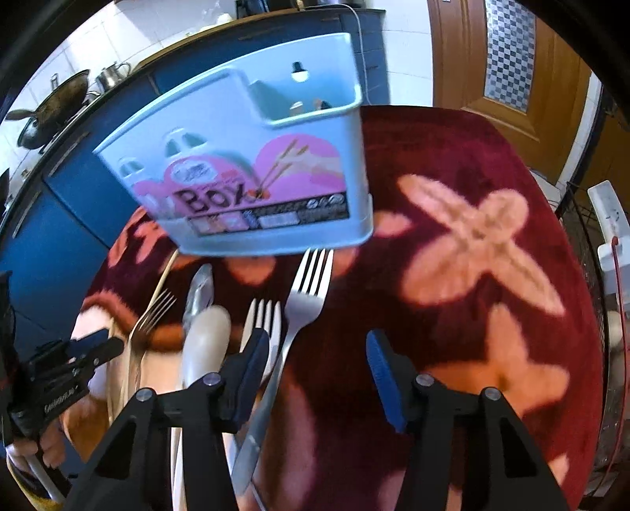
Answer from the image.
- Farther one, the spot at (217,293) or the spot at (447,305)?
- The spot at (217,293).
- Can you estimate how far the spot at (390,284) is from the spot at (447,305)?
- About 4.0cm.
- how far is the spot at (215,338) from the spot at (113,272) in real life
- About 23.1cm.
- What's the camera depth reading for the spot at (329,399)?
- About 12.0cm.
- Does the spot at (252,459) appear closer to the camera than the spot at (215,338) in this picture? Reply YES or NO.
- YES.
